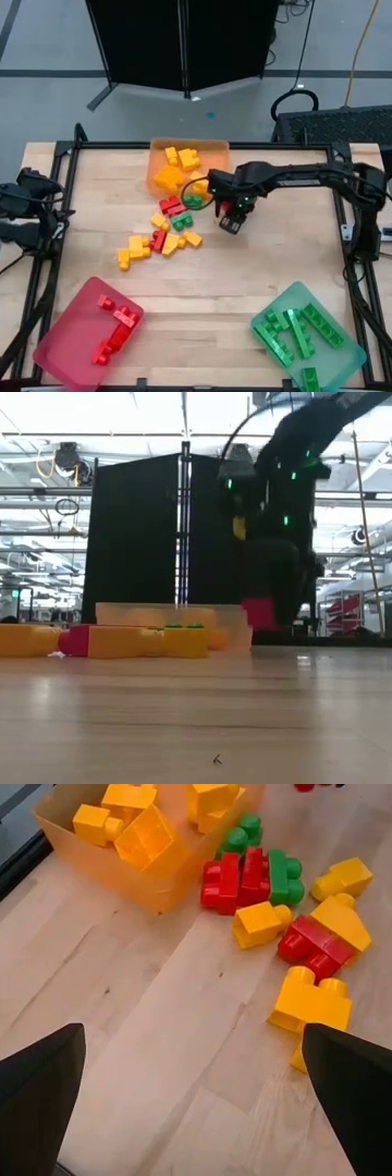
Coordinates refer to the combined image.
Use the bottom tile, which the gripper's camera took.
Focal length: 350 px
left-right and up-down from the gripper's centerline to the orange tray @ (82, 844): 0.092 meters left and 0.066 meters up
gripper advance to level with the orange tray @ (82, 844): 0.294 meters
